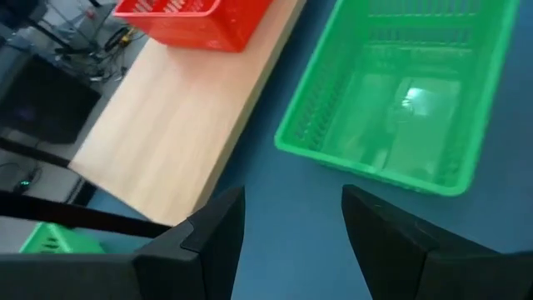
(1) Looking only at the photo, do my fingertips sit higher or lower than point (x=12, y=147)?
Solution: lower
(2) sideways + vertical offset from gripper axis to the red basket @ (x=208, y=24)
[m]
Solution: 0.061 m to the left and 0.079 m up
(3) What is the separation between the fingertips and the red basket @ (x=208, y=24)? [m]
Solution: ~0.180 m
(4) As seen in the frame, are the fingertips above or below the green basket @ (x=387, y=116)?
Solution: below
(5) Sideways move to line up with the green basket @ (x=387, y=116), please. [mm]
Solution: 88 mm to the right
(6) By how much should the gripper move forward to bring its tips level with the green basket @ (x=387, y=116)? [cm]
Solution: ~12.3 cm
